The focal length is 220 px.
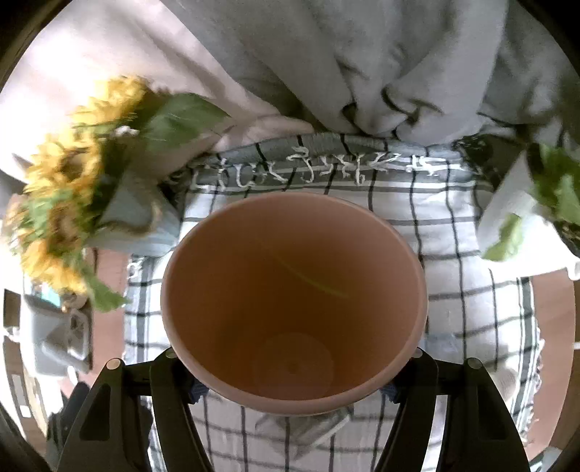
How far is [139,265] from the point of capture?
0.34 meters

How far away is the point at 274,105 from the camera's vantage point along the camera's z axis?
0.954ft

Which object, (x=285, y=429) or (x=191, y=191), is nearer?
(x=285, y=429)

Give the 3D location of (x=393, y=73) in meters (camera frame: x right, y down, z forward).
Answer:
(0.108, -0.189, 0.165)

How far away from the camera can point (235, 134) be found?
304mm

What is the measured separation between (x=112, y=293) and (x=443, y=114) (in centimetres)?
46.9

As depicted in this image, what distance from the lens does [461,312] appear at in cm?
21.8

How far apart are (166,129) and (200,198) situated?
0.17 meters

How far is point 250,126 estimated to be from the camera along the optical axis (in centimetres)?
30.0

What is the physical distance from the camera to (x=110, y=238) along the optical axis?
0.21 m

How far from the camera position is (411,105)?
7.52 inches

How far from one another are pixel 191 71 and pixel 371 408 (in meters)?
0.46

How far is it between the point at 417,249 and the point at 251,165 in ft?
0.85

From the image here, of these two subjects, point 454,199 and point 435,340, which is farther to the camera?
point 454,199

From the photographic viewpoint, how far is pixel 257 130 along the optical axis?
0.30m

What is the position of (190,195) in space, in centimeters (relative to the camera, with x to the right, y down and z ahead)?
(-17.8, -9.5, 35.3)

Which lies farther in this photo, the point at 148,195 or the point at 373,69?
the point at 148,195
